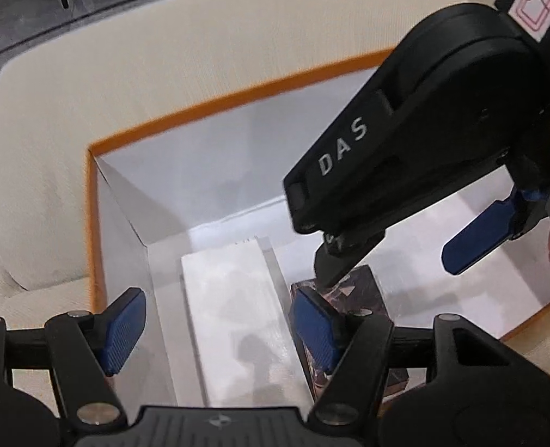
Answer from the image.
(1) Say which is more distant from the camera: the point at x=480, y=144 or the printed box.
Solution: The printed box is farther.
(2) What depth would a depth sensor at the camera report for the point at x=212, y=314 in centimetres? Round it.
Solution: That's 25 cm.
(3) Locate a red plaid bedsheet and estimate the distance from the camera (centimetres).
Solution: This photo doesn't show any red plaid bedsheet.
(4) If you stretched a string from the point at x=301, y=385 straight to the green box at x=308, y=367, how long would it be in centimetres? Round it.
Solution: I can't answer that: there isn't a green box in the photo.
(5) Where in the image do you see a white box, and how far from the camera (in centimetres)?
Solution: x=239, y=314, 25 cm
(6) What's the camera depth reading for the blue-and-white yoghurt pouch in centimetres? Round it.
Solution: The camera can't see the blue-and-white yoghurt pouch from here.
